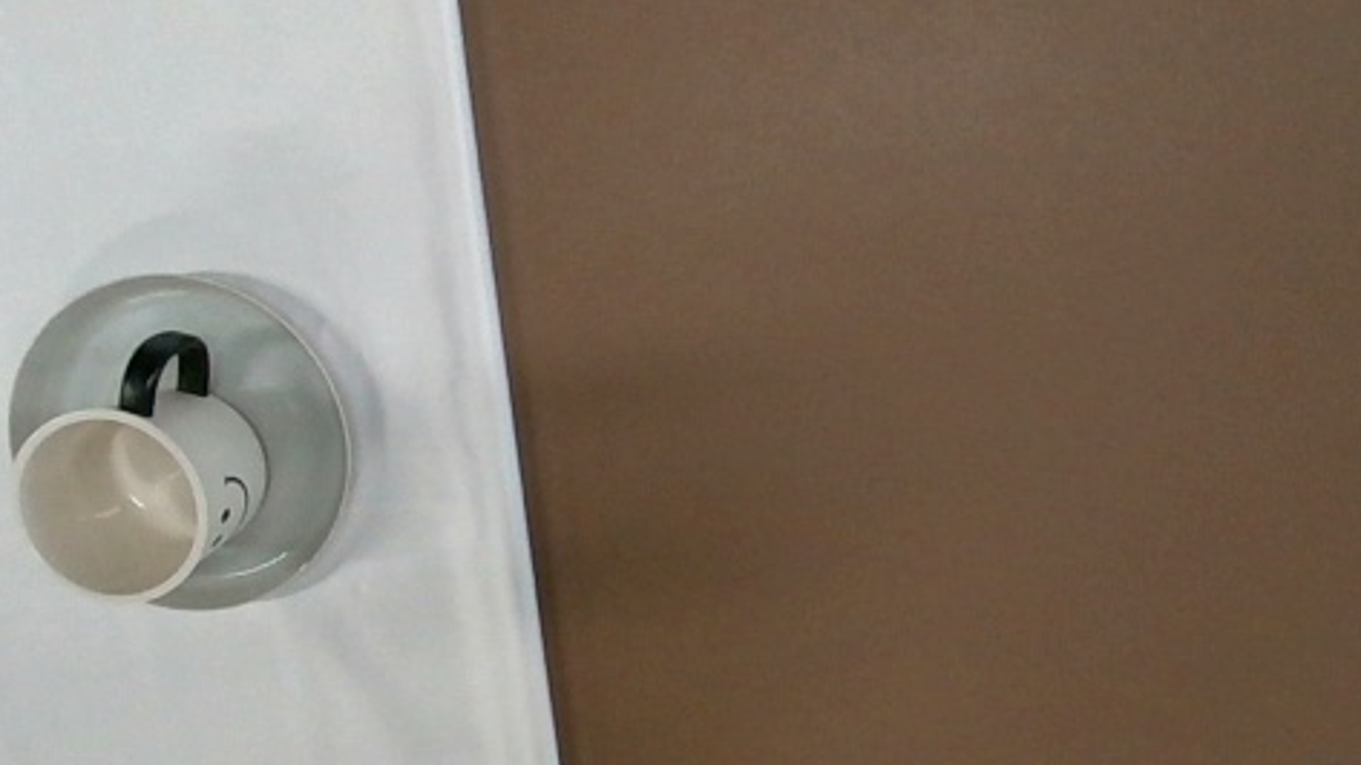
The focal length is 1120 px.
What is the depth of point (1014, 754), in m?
0.619
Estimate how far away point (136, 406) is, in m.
0.518
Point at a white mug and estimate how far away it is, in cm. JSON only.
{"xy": [136, 490], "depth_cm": 57.4}
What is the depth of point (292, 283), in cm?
58.2
